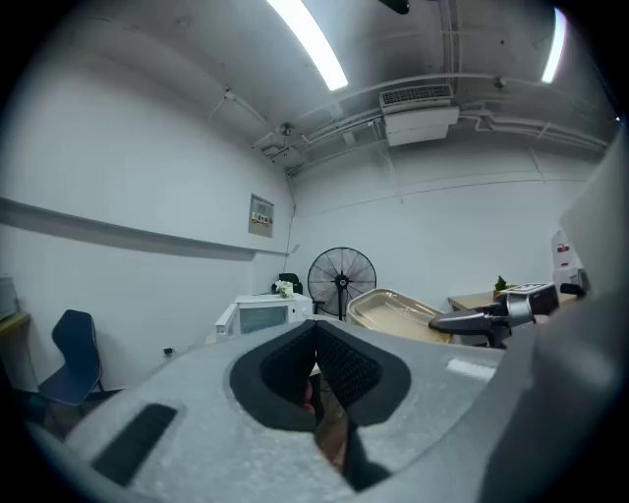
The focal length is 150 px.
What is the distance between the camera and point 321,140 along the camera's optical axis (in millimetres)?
1963

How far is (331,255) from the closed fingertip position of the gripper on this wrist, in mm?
1573

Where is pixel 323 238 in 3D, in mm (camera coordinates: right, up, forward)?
(139, 175, 2328)

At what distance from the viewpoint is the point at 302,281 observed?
2411mm

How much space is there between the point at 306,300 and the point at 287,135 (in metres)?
1.892

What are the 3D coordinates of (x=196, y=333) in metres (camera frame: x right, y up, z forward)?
(-1.232, -0.876, 1.170)

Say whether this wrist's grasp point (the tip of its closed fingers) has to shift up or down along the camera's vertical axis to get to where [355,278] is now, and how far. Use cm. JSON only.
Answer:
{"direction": "down", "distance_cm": 28.2}

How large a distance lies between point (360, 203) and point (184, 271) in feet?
7.714

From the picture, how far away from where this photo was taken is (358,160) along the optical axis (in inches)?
86.00

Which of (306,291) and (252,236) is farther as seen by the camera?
(306,291)

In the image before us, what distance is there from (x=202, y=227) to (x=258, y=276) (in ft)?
3.205

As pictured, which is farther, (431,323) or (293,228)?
(293,228)

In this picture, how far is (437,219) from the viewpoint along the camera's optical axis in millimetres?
1598

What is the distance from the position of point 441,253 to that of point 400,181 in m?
1.152

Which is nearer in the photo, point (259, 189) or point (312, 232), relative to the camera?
point (259, 189)

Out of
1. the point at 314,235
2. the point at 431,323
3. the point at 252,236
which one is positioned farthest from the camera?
the point at 314,235

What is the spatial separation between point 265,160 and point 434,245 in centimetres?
274.7

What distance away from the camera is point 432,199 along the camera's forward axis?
1639 millimetres

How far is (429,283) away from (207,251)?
2654 mm

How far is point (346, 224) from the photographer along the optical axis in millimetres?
2181

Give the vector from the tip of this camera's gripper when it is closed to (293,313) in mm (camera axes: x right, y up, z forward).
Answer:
(-140, -340, 744)

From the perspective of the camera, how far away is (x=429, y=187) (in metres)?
1.663

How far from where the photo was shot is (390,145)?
178.0 cm

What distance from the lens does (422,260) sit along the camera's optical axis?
1652 millimetres

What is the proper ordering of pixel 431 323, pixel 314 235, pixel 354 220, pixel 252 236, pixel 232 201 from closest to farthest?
pixel 431 323 → pixel 232 201 → pixel 252 236 → pixel 354 220 → pixel 314 235

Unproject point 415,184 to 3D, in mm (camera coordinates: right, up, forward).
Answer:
(1410, 919, 1761)

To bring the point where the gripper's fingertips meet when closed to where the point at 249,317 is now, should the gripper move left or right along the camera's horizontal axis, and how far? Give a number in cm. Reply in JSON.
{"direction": "left", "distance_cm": 47.2}
